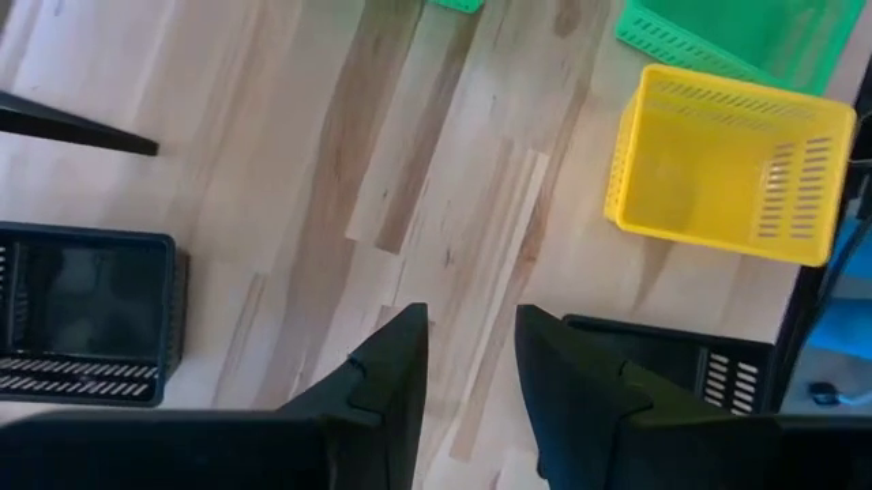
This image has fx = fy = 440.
- To slip past the green basket seen at (760, 41) without contact, should the gripper travel along the left or right part of the frame?
- Left
- Suppose someone pokes the black basket seen at (91, 281) so it slides right in the picture; does it go away from the centre or toward the centre of the frame?
- Toward the centre
- Should a person facing the camera turn left to look at the black basket seen at (91, 281)?
- No
